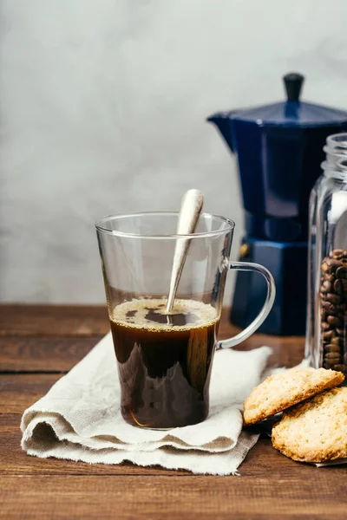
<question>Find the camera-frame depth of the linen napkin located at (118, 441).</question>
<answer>72.5 cm</answer>
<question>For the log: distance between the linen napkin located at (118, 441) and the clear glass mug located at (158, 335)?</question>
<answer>7.0 cm</answer>
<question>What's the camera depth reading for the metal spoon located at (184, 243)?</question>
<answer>73.0 cm</answer>
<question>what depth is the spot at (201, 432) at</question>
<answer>72.8 cm</answer>
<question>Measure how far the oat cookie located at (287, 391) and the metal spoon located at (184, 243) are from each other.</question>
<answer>11.1 cm</answer>
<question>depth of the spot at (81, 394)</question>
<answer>78.4 cm</answer>
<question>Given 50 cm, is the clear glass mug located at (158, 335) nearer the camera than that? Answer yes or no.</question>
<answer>No</answer>
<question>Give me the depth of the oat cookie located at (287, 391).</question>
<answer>71.5 cm</answer>
